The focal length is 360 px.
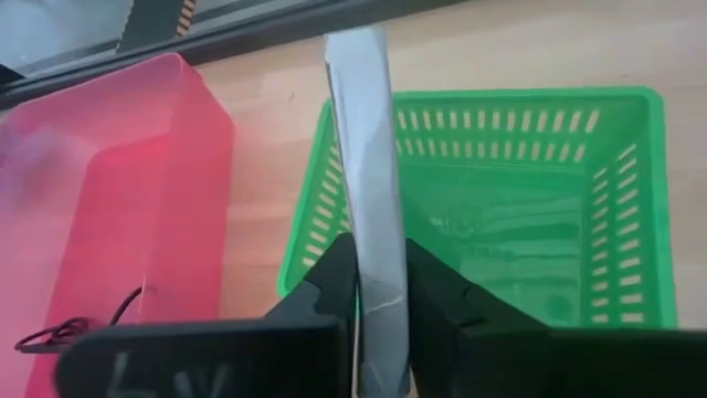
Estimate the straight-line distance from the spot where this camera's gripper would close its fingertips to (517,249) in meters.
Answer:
0.113

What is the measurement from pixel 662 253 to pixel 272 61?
0.296 meters

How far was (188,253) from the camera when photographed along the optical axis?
0.226m

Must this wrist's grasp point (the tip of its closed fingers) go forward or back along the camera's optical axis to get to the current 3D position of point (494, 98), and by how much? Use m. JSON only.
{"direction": "forward", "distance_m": 0.066}

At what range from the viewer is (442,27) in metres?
0.263

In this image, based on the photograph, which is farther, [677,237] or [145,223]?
[145,223]

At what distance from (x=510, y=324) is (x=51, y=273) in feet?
1.238

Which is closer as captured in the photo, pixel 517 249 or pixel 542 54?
pixel 517 249

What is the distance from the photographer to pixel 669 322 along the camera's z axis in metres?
0.122

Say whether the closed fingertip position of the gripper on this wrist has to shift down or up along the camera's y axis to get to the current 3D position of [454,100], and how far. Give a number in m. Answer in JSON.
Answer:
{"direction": "up", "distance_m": 0.068}

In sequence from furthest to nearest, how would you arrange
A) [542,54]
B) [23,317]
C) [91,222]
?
[91,222]
[23,317]
[542,54]

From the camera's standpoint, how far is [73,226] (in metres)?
0.324

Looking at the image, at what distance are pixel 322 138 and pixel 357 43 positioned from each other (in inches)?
5.33

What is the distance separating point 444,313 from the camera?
0.065m

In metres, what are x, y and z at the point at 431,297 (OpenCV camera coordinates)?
(0.015, 0.020, 0.070)

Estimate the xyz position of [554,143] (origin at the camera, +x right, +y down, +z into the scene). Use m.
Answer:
(0.103, -0.028, 0.183)

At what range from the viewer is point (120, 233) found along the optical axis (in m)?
0.300

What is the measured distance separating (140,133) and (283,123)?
14.6 centimetres

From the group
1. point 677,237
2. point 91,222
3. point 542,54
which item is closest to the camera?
point 677,237

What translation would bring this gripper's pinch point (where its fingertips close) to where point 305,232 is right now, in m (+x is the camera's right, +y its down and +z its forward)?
(-0.036, 0.001, 0.084)

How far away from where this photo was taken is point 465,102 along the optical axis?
182 millimetres

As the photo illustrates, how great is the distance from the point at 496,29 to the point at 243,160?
21.0 cm

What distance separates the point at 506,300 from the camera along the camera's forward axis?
18.4cm

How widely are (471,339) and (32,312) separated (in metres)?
0.366

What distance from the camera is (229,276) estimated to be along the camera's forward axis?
0.252 meters

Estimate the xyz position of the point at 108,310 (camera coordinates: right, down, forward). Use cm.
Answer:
(-19.0, 8.8, 27.6)
